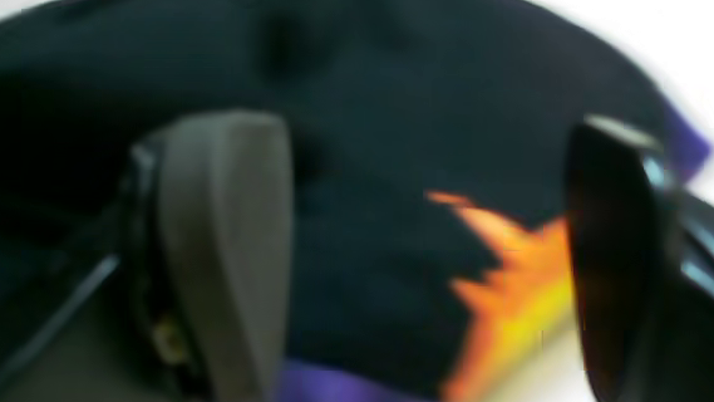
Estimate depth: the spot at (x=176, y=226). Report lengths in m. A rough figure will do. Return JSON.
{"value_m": 0.08}
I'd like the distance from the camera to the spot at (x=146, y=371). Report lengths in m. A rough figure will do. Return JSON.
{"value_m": 0.09}
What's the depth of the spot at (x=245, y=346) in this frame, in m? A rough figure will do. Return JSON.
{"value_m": 0.09}
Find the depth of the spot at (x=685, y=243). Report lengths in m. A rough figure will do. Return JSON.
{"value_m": 0.08}
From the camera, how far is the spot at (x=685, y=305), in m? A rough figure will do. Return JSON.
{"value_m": 0.08}
